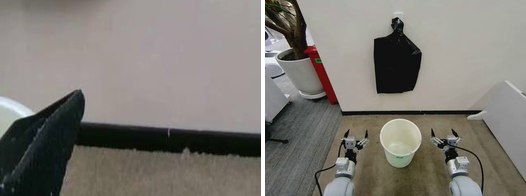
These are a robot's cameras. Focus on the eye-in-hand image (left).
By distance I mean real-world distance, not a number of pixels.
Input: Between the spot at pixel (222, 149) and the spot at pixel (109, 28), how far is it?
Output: I'd say 0.354 m.
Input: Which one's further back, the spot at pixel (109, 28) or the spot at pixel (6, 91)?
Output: I'd go with the spot at pixel (6, 91).
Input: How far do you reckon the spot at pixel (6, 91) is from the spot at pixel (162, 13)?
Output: They're about 0.395 m apart.
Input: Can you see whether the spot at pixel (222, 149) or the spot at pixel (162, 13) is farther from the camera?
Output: That's the spot at pixel (222, 149).
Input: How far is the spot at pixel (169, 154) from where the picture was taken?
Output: Somewhere near 0.656 m.
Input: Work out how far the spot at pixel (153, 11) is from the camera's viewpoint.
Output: The depth is 0.538 m.
